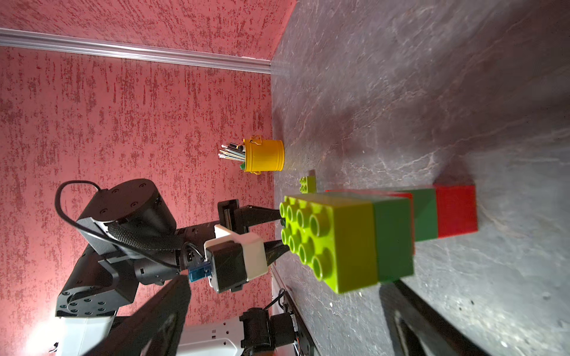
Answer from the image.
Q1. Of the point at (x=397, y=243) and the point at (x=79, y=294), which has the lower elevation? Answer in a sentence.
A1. It's the point at (x=397, y=243).

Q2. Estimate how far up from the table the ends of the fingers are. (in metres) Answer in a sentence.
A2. The drop is 0.149 meters.

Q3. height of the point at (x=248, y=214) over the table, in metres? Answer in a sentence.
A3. Its height is 0.148 meters.

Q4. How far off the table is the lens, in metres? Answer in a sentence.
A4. It's 0.175 meters up.

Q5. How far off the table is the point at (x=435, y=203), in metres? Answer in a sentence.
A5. It's 0.038 meters up.

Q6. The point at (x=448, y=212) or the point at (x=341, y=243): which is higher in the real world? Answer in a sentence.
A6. It's the point at (x=341, y=243).

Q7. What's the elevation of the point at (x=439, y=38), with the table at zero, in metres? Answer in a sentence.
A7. It's 0.000 meters up.

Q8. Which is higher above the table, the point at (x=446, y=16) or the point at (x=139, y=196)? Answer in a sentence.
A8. The point at (x=139, y=196) is higher.

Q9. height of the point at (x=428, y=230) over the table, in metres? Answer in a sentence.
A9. It's 0.046 meters up.

